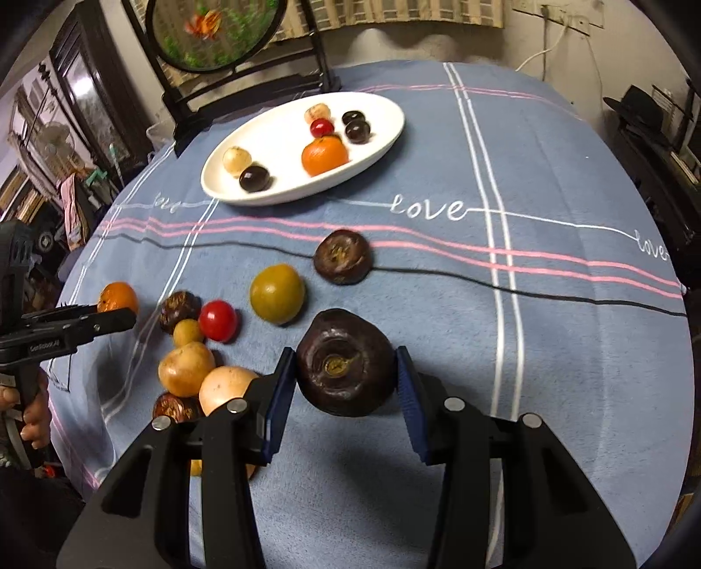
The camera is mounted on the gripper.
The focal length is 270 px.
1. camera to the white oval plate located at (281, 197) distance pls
22.7 centimeters
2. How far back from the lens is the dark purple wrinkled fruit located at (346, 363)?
10.6 centimeters
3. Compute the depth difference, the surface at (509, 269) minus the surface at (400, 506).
5.6 centimeters
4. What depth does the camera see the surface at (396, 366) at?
11.1 centimeters
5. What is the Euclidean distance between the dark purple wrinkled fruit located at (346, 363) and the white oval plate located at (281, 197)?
17.4 centimeters
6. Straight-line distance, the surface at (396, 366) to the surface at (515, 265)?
12.3 centimeters
